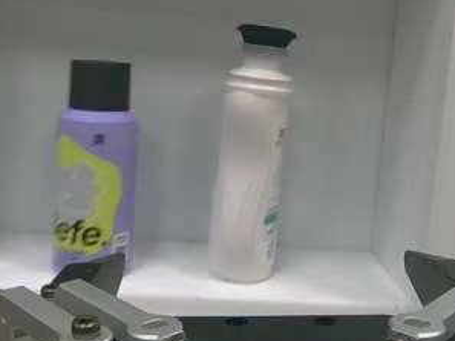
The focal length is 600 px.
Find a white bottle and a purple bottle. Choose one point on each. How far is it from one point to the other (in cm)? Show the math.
White bottle: at (252, 158), depth: about 33.9 cm
Purple bottle: at (97, 164), depth: about 32.7 cm
Difference across the image: about 8.4 cm
Depth difference = 33.9 - 32.7 = 1.2 cm
Total distance = sqrt(difference across the image^2 + depth difference^2) = sqrt(8.4^2 + 1.2^2) = 8.5 cm
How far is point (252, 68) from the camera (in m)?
0.338
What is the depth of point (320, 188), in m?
0.417
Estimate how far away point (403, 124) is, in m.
0.367
